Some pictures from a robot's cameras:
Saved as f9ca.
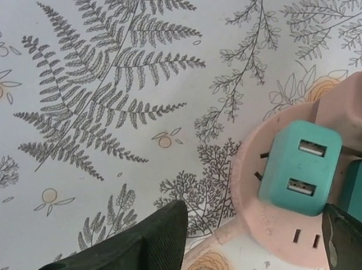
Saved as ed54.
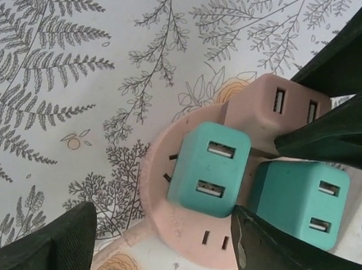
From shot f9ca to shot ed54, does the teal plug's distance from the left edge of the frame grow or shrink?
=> Shrink
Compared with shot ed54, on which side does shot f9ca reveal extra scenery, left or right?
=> Left
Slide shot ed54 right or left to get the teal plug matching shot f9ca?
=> Right
